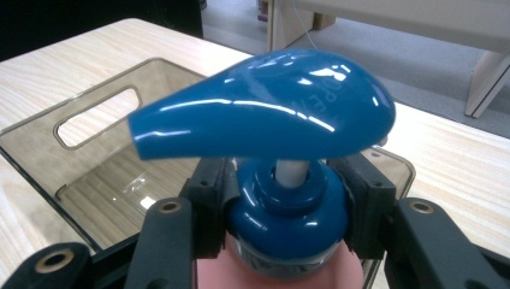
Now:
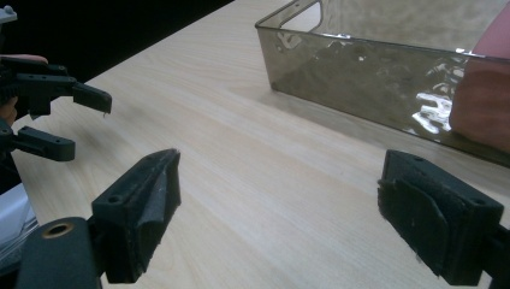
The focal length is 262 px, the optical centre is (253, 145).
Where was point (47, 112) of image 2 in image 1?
out of view
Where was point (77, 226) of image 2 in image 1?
on the gripper
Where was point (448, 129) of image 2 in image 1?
out of view
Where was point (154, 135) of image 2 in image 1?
out of view
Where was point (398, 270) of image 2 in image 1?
out of view
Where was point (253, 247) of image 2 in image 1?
out of view
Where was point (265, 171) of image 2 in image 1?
out of view
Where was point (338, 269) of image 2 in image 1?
out of view
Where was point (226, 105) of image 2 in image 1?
out of view
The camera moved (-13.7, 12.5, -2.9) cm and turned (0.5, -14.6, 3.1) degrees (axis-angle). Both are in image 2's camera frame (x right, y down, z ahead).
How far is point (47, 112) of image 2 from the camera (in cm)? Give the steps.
Match in image 1: out of view, so can't triangulate
Estimated depth ≈ 28.2 cm
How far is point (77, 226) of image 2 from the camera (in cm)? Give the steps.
Match in image 1: it moves with the camera, so can't triangulate
Estimated depth ≈ 6.1 cm
